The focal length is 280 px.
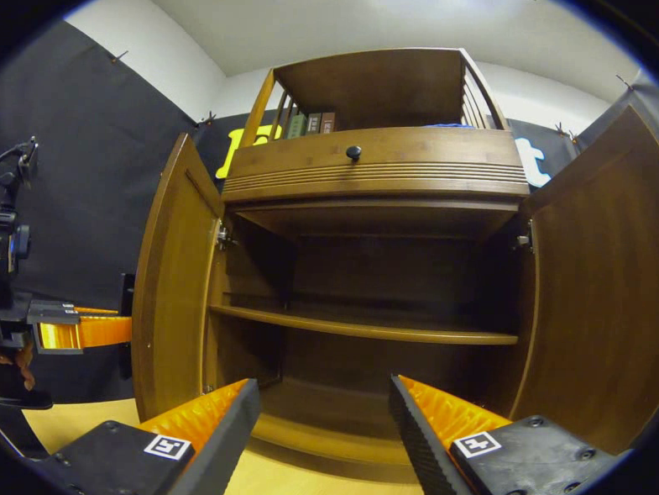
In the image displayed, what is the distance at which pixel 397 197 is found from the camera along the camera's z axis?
0.45m

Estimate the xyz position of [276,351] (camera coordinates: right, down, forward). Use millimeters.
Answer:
(-170, 382, 804)

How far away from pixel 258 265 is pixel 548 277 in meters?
0.67

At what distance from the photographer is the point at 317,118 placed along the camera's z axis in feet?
3.05

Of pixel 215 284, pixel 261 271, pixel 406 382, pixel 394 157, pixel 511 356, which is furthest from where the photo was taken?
pixel 261 271

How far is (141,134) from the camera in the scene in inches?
37.84

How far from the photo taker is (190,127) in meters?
1.32

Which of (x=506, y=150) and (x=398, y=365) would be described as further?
(x=398, y=365)

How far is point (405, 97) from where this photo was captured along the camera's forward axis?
2.757ft

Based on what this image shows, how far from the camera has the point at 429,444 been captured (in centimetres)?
6.7

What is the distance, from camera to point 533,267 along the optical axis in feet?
1.03

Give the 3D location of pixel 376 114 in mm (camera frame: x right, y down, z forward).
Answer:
(195, -618, 976)

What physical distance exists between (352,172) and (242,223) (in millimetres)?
326

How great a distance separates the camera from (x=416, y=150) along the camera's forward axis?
1.447 ft

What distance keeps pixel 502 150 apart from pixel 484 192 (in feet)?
0.36

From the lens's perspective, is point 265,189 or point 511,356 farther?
point 265,189

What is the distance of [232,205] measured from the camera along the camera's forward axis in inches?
22.36

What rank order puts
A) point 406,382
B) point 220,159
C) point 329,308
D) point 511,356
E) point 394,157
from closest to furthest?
point 406,382, point 511,356, point 394,157, point 329,308, point 220,159

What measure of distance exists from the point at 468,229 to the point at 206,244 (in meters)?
0.58

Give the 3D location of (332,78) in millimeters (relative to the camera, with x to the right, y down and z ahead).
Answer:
(17, -688, 795)

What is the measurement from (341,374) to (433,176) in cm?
71.9

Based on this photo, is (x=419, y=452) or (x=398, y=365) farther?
(x=398, y=365)

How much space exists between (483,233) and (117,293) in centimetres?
127.1
